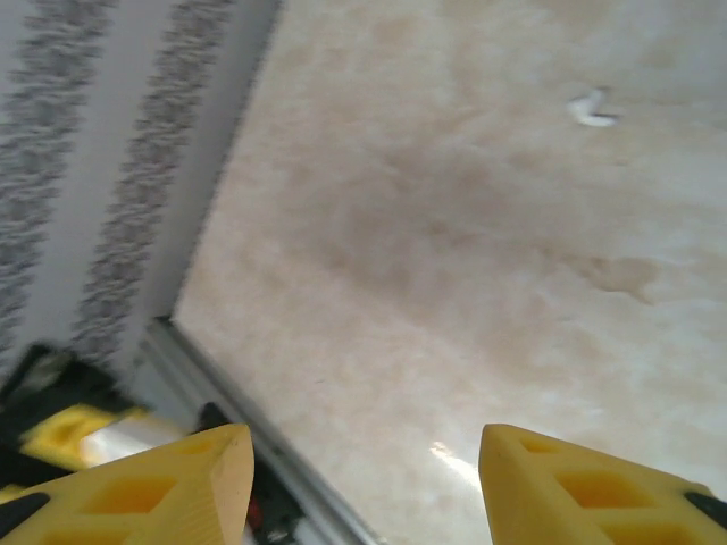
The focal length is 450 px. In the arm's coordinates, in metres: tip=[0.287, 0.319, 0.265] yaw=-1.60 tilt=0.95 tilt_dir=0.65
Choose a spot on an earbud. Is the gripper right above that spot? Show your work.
Earbud: pixel (588, 108)
Going straight down, the gripper lands at: (625, 403)
Offset right in the image: about 0.004 m
Offset up in the image: about 0.205 m
Image right, in the arm's axes = (cos(yaw), sin(yaw)) = (cos(-1.60), sin(-1.60)) = (-0.029, -1.000)
Image up, in the arm's axes = (-sin(yaw), cos(yaw)) = (1.000, -0.029)
Move = offset right * image right + offset up * image up = 0.004 * (-0.029, -1.000) + 0.205 * (1.000, -0.029) = (0.205, -0.010) m
Goal = tip + move = (0.287, 0.319) + (0.205, -0.010) = (0.492, 0.309) m
Distance to move = sqrt(0.205^2 + (-0.010)^2) = 0.205 m
Lined up (within 0.02 m)? 0.205 >= 0.02, so no
